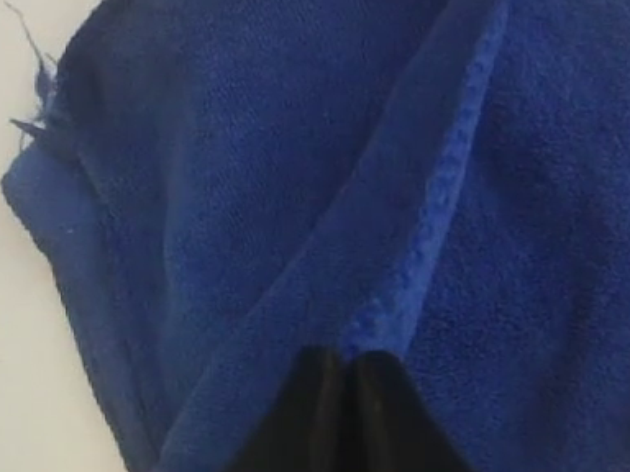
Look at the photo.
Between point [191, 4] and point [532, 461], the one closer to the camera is point [532, 461].
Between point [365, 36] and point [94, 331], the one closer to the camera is point [365, 36].
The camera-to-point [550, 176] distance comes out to 6.7 in.
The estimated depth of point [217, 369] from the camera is 6.6 in.
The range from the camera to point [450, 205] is 6.9 in.
